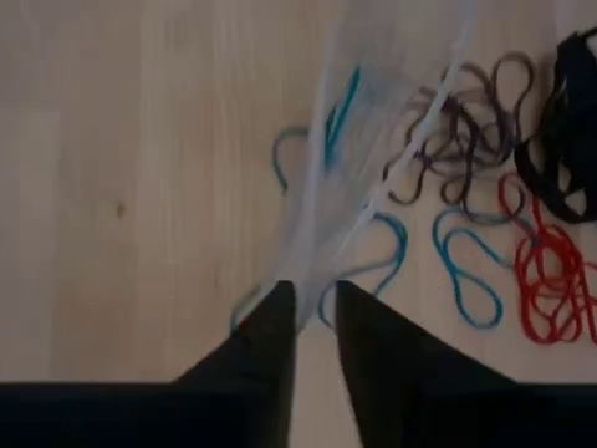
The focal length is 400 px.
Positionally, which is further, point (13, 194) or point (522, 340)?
point (522, 340)

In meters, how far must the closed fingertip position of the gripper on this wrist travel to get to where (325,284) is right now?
0.136

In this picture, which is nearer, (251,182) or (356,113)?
(251,182)

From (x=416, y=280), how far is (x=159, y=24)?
223 millimetres

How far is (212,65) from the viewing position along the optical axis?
24.4 centimetres

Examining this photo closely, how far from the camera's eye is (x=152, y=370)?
214mm

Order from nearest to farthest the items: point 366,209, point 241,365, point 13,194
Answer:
point 241,365 → point 13,194 → point 366,209

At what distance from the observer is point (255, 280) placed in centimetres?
23.4

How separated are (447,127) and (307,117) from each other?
0.321 feet

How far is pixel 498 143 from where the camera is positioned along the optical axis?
0.285m

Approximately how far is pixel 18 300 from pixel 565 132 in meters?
0.358

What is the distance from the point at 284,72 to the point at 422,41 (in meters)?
0.103

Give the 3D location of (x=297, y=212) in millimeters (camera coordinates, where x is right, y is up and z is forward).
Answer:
(-1, 7, 245)

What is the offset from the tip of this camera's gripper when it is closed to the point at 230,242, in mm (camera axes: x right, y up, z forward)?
(-45, 10, 124)

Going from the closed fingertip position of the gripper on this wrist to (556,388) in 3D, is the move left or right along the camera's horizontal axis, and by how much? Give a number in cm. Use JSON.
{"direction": "right", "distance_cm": 1.8}

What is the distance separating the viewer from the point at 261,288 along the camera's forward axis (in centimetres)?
23.4

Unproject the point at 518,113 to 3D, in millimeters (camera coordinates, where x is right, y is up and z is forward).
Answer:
(156, 79, 293)

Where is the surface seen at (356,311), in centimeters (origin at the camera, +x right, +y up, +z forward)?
(1.2, -1.9, 8.6)

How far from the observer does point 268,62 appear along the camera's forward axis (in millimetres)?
253

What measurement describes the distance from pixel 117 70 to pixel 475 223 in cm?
24.5

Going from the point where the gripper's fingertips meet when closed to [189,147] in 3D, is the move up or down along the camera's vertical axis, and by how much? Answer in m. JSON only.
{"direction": "up", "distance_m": 0.065}

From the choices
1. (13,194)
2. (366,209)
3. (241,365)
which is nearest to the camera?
(241,365)

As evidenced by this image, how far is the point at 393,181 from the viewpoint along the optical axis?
26.4 cm

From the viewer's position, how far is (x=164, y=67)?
0.776ft

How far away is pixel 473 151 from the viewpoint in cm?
27.6
